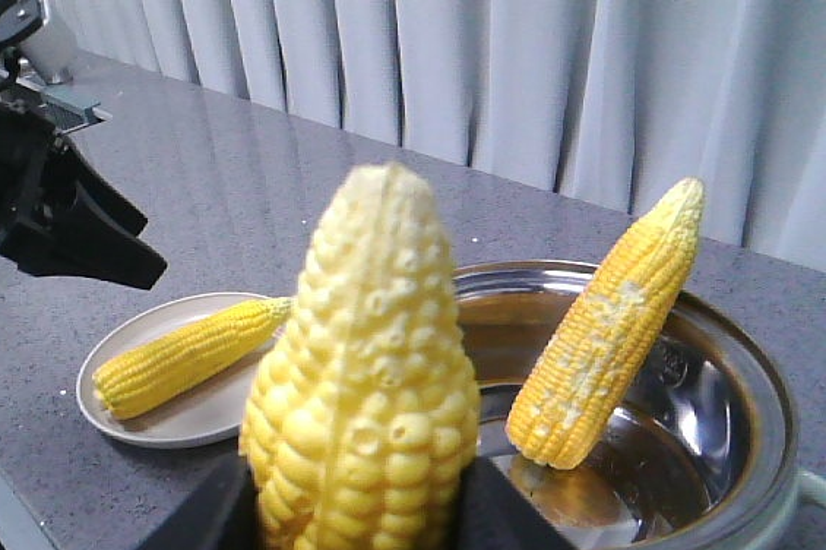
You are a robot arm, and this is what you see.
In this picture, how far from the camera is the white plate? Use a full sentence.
Relative to the camera, the white plate sits at a depth of 23.1 in.
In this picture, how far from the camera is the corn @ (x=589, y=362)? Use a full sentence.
Relative to the camera, the corn @ (x=589, y=362) sits at a depth of 16.1 in.
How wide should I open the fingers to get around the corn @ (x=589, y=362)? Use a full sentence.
The width of the corn @ (x=589, y=362) is 1.8 in.
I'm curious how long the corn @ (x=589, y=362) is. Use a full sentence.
Measured end to end, the corn @ (x=589, y=362) is approximately 7.0 in.
